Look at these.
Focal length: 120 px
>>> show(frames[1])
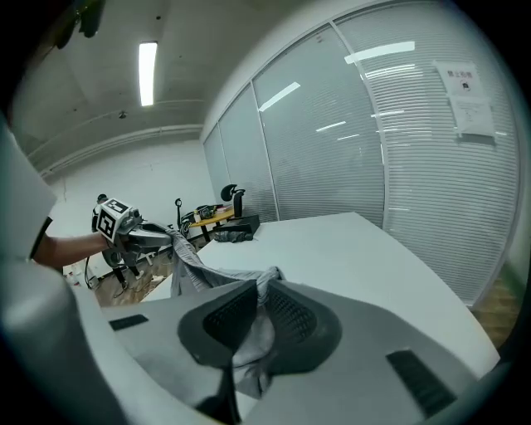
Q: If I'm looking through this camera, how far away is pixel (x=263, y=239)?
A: 2.3 ft
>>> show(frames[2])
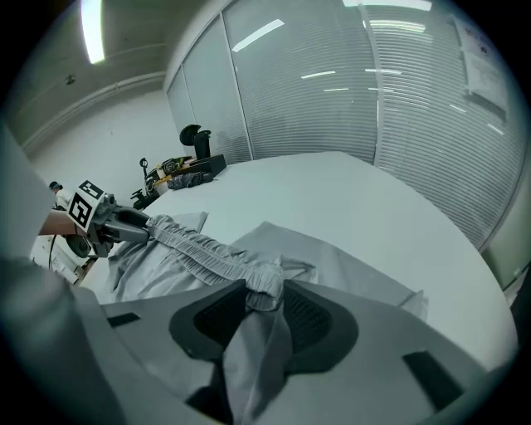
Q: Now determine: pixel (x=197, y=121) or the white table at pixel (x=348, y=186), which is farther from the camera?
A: Pixel (x=197, y=121)
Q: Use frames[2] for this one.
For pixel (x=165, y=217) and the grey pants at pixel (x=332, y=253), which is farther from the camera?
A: Pixel (x=165, y=217)
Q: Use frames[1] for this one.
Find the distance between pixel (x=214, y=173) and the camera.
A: 8.6 ft
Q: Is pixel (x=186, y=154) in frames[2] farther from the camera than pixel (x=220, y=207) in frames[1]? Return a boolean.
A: True
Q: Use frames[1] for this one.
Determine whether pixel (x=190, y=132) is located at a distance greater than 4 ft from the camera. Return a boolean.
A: True
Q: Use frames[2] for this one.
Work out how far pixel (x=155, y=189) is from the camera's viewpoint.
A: 3.7 ft
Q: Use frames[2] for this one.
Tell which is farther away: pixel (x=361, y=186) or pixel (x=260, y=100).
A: Pixel (x=260, y=100)
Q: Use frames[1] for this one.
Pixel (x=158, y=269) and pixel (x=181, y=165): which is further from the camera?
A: Pixel (x=181, y=165)
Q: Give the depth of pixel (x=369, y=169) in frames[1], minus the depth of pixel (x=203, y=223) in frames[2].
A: 1.4 ft
